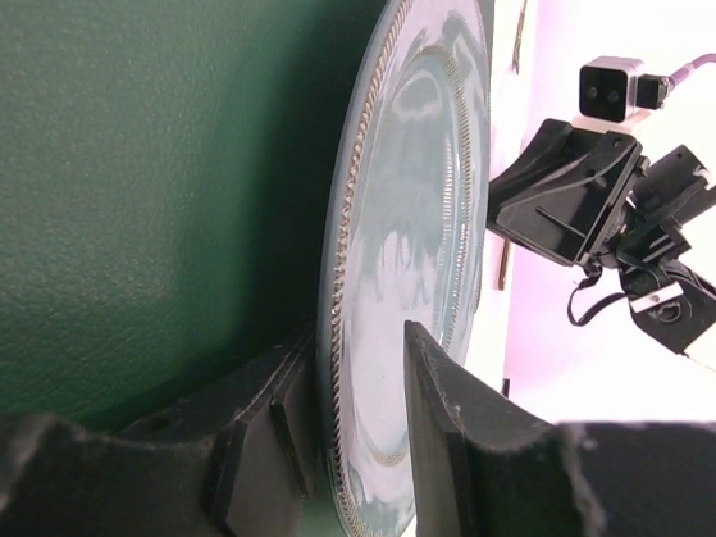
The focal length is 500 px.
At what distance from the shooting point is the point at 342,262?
11.6 centimetres

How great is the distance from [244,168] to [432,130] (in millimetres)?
129

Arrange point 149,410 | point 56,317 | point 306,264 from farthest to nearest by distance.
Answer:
1. point 306,264
2. point 149,410
3. point 56,317

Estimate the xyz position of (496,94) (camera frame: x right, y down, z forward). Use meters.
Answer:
(0.117, -0.147, 0.418)

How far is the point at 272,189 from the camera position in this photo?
0.131 meters

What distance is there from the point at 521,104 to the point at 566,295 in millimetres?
325

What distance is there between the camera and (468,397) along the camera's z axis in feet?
0.287

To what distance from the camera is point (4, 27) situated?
0.224ft

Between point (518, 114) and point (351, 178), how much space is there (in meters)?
0.521

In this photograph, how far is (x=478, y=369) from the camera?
1.730 ft

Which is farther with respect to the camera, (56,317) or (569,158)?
(569,158)

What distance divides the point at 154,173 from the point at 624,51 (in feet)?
2.429

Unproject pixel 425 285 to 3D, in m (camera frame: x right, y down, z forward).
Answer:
(0.035, 0.008, 0.253)

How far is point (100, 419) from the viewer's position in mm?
90

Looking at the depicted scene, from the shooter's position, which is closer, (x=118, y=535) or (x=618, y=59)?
(x=118, y=535)

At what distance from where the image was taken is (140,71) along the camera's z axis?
3.49 inches

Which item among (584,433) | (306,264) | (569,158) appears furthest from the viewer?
(569,158)

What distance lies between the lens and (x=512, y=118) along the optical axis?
53.1 centimetres

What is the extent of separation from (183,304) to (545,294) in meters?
0.762

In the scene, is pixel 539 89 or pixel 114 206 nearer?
pixel 114 206

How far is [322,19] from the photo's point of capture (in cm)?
14.3

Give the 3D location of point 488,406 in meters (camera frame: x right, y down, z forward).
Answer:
(0.022, 0.023, 0.083)

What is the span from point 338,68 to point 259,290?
74 millimetres
